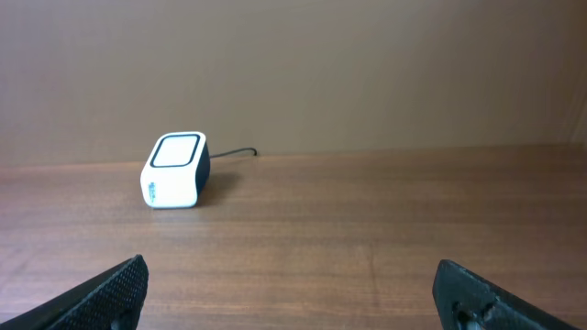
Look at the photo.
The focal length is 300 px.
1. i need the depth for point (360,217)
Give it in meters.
Roughly 0.420 meters.
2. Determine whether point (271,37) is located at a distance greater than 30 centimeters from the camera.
yes
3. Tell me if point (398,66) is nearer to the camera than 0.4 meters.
no
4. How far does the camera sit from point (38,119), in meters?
Roughly 0.632 meters from the viewpoint.
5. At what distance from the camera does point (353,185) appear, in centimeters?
Its depth is about 49.9 centimeters.
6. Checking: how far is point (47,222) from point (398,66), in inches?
They're about 25.5 inches apart.
